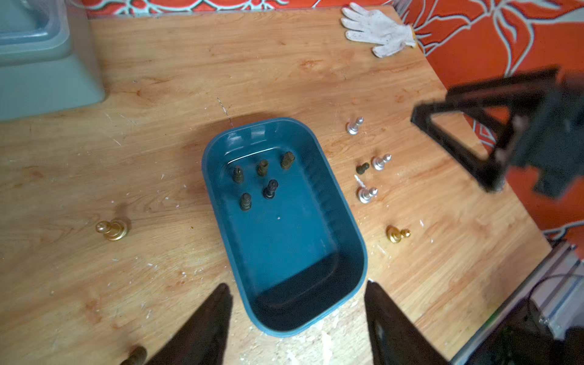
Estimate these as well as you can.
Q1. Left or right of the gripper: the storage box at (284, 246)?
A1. left

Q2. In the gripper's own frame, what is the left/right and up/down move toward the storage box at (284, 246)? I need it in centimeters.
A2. 1.5 centimetres left; 13.6 centimetres down

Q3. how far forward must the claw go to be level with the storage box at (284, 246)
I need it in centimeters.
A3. 16.6 centimetres

